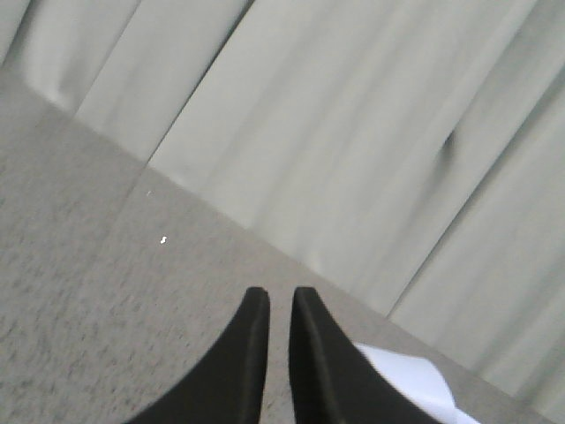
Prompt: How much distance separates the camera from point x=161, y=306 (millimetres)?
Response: Somewhere near 354 mm.

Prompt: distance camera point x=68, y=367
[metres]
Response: Around 0.249 m.

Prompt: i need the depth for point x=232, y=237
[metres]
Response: Roughly 0.592 m.

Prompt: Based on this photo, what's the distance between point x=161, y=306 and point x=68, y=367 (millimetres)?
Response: ~108 mm

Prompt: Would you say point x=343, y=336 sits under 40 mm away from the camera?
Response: Nope

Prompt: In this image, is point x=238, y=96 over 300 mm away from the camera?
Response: Yep

